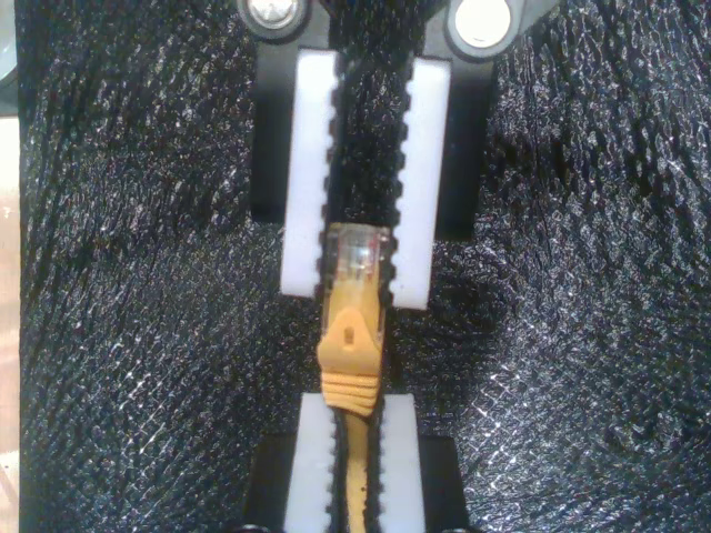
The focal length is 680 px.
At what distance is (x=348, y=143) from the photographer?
39.2cm

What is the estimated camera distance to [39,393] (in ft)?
1.33

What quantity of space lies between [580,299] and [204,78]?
251 mm

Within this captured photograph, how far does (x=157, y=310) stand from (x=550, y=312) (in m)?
0.23

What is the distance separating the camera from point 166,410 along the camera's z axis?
39.7cm

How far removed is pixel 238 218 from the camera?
398 mm

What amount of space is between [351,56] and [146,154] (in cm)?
13.5

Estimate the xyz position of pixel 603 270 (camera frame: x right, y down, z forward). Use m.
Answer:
(0.133, 0.003, 0.377)

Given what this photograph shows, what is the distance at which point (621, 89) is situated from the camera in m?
0.38

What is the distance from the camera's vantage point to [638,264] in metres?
0.38

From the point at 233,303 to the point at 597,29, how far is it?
0.26 meters

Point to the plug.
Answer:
[357, 257]

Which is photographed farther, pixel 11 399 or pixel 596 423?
pixel 11 399

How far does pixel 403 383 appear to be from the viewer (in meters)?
0.38

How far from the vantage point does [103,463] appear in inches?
15.73

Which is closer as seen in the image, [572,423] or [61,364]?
[572,423]

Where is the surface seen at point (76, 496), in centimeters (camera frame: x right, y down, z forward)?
(-16.9, 13.6, 40.0)
